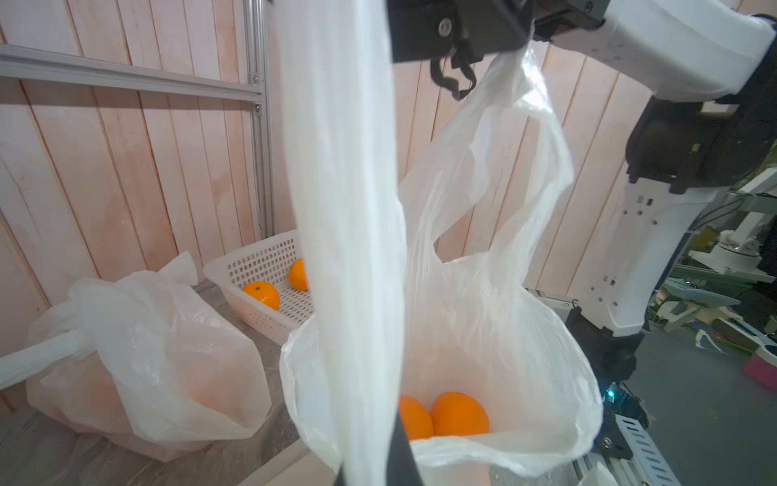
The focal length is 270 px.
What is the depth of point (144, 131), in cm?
46.3
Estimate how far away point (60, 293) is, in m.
0.39
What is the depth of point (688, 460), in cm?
38.6
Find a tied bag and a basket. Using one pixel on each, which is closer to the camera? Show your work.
Tied bag: at (146, 348), depth ≈ 24.7 cm
Basket: at (251, 266), depth ≈ 54.3 cm
Compare the depths: 24.7 < 54.3
Closer to the camera: tied bag
